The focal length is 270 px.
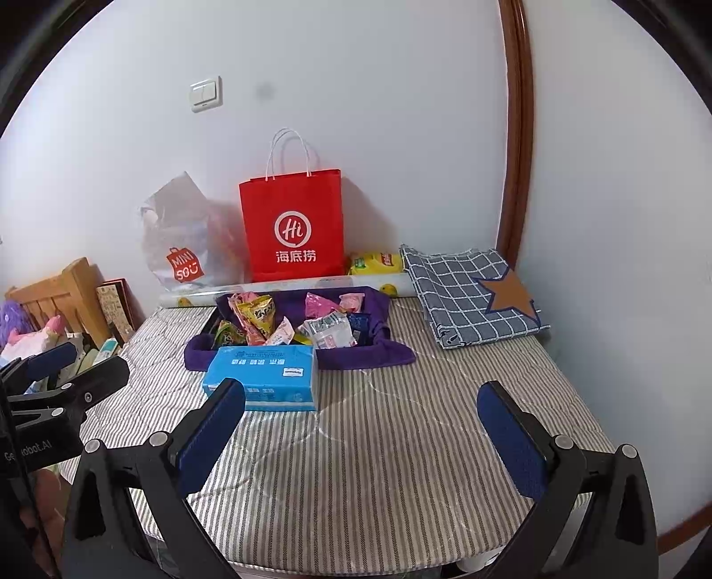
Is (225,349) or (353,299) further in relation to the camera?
(353,299)

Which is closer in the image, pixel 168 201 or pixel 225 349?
pixel 225 349

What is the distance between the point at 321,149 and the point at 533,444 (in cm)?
67.2

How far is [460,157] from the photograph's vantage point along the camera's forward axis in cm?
59.9

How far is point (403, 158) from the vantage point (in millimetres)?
600

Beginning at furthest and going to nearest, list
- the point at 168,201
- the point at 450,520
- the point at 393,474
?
the point at 168,201
the point at 393,474
the point at 450,520

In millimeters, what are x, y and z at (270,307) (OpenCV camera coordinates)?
(-161, 8, 467)

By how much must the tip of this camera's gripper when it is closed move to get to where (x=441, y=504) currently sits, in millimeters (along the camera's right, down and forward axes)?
(85, 182, 103)

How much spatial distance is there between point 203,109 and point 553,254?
3.043 feet

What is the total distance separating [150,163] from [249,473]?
79.0 centimetres

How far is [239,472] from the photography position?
261 millimetres

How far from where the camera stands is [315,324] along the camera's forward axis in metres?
0.427

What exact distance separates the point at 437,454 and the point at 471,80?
2.573ft

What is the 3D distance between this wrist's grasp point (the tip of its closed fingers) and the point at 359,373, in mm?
298

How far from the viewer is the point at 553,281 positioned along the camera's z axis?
0.534 m

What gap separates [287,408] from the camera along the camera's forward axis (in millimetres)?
343

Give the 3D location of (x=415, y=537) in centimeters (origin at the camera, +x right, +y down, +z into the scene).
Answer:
(5.5, 23.9, 20.2)

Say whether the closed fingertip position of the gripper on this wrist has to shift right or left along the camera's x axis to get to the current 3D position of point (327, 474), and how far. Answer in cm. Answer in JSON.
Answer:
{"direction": "left", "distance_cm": 4.1}

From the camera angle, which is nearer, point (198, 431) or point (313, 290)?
point (198, 431)

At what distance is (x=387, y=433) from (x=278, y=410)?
0.491ft

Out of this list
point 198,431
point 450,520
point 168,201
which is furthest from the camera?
point 168,201

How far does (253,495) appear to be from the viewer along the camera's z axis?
23.7 centimetres

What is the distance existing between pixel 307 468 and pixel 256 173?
63.4 cm

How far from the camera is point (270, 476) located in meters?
0.262

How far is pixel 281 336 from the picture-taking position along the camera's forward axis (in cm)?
43.9

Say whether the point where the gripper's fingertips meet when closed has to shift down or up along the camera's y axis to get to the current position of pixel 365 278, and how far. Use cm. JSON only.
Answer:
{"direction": "up", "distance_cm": 9.2}

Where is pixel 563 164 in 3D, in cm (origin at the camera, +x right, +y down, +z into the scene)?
(44.4, -30.7, 42.5)
